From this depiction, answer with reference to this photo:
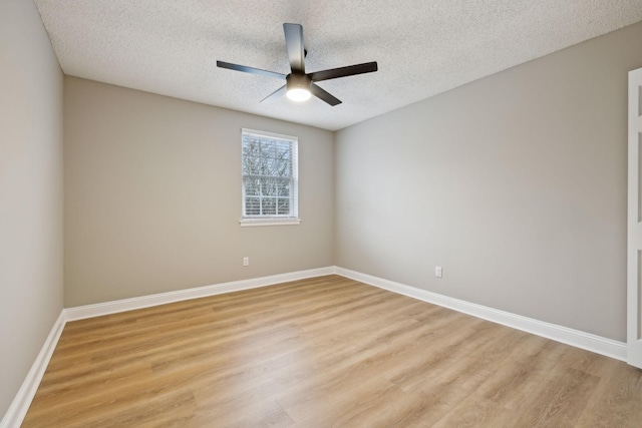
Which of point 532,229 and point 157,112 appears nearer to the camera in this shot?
point 532,229

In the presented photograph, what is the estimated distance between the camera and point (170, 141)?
3545 millimetres

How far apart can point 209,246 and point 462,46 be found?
3613 mm

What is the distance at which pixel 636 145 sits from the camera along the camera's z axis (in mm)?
2059

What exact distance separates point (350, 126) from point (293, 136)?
3.25ft

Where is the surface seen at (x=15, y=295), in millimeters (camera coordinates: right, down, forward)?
(-1750, 466, 1617)

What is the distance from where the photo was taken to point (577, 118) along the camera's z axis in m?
2.42

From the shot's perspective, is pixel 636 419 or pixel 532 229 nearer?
pixel 636 419

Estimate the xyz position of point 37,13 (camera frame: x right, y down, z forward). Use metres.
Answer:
(-2.02, -1.43, 2.01)

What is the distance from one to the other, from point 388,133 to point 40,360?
427 cm

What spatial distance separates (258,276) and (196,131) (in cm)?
220

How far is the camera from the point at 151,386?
186 centimetres

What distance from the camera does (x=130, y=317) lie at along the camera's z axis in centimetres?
305

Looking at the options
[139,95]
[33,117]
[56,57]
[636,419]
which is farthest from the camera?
[139,95]

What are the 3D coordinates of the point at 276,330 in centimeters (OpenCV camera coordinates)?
(-43, 112, 272)

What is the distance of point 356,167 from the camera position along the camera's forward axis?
468 cm

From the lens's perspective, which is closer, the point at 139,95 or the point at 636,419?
the point at 636,419

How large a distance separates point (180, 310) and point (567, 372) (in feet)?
11.9

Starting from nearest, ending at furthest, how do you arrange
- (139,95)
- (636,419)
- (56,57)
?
(636,419), (56,57), (139,95)

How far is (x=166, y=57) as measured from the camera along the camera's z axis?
2.64m

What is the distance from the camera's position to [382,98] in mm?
3594

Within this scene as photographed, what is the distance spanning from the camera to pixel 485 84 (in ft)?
9.90

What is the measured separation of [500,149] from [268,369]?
2.99m
